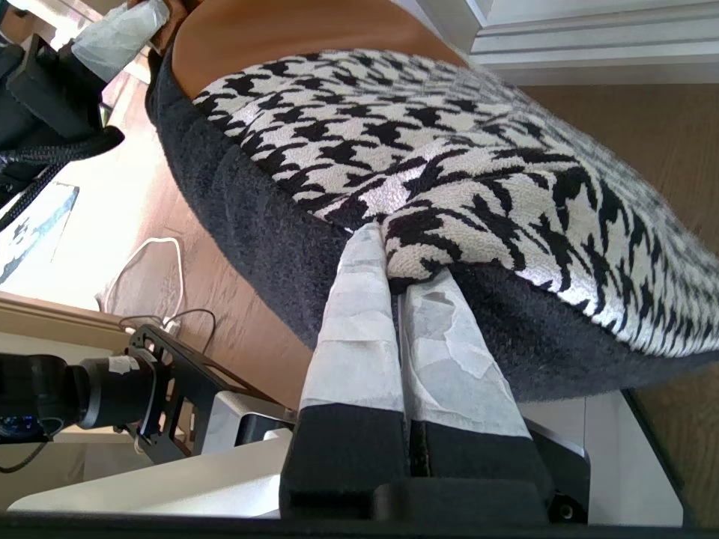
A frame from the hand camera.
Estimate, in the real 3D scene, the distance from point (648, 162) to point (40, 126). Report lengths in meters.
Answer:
approximately 0.876 m
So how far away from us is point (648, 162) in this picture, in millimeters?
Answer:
approximately 822 mm
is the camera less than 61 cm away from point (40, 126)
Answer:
yes
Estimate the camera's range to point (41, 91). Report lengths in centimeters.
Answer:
approximately 25.0 cm
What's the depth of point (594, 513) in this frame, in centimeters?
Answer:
approximately 50.1 cm
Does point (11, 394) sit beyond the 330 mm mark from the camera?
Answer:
yes
